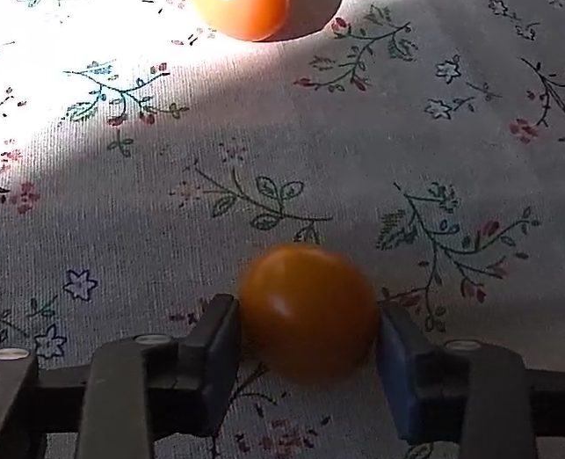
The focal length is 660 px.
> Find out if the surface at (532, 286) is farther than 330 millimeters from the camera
No
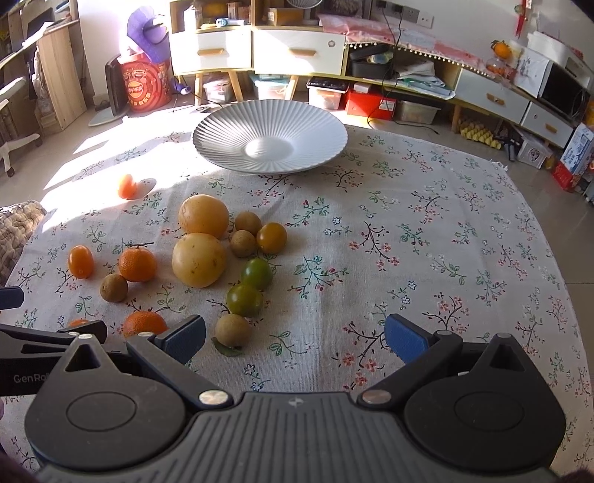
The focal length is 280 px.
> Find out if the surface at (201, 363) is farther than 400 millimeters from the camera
No
